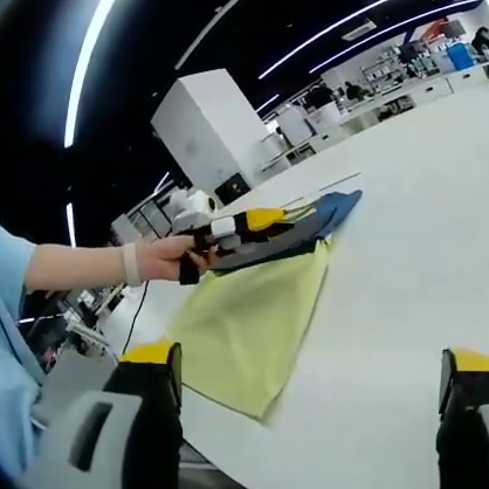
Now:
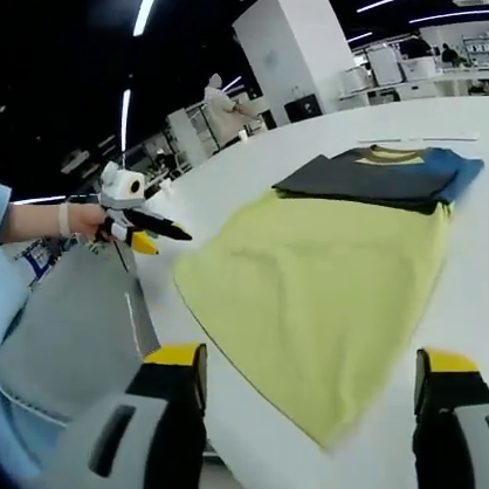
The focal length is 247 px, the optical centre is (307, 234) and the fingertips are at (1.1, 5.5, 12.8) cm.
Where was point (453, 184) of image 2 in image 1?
[331, 220]
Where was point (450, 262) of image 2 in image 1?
[329, 285]
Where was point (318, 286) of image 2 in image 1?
[248, 328]
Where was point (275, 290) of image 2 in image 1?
[223, 341]
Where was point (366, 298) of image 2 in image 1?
[275, 326]
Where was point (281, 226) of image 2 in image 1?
[220, 297]
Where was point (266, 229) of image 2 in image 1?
[210, 303]
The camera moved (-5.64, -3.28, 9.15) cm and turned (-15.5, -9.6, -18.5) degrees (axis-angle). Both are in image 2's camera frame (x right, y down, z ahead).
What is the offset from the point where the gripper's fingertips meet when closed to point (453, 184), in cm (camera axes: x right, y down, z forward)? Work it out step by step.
Match in image 1: (331, 220)
Lens distortion: too large to triangulate
Depth by eye ≈ 25.5 cm
Right of the camera ≈ 17.4 cm
Down from the camera ≈ -6.0 cm
From the fingertips = (right, down, depth) − fingertips = (17.4, -6.0, 25.5) − (1.1, 5.5, 12.8) = (16.3, -11.5, 12.7) cm
Is that point where the fingertips would close? no
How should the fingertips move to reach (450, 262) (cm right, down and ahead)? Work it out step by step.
Match in image 1: (329, 285)
Lens distortion: too large to triangulate
Depth by eye ≈ 18.0 cm
Right of the camera ≈ 11.9 cm
Down from the camera ≈ 2.3 cm
From the fingertips = (right, down, depth) − fingertips = (11.9, 2.3, 18.0) − (1.1, 5.5, 12.8) = (10.8, -3.2, 5.2) cm
Is that point where the fingertips would close? no
